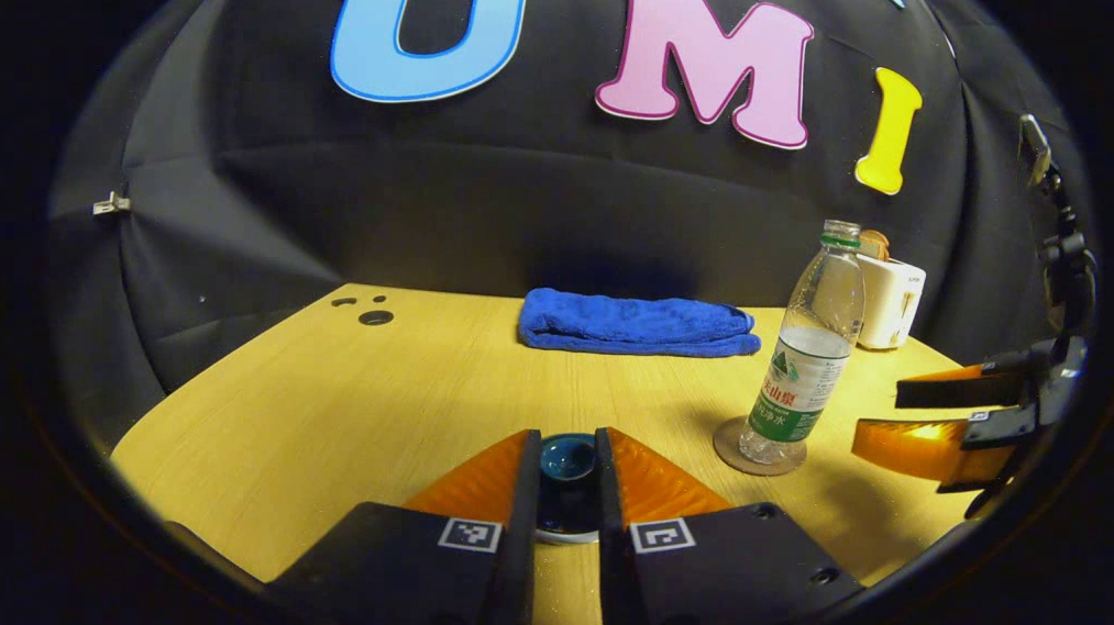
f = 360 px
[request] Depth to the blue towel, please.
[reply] Around 47.1 cm
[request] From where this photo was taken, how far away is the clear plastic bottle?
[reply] Around 19.2 cm
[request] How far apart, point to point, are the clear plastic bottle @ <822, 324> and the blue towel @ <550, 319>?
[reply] Around 34.1 cm
